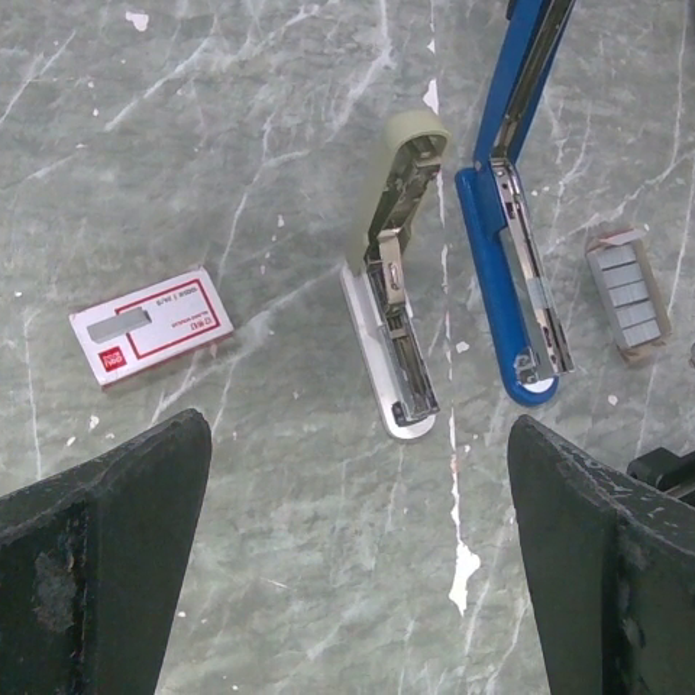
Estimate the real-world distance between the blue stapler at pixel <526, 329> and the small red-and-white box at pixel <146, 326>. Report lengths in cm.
Around 21.3cm
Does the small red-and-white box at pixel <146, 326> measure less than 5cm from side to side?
Yes
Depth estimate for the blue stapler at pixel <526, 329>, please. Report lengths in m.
Around 0.376m
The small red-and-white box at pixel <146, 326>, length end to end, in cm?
Around 6.8cm
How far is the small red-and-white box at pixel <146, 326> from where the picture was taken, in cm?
Around 30.3cm
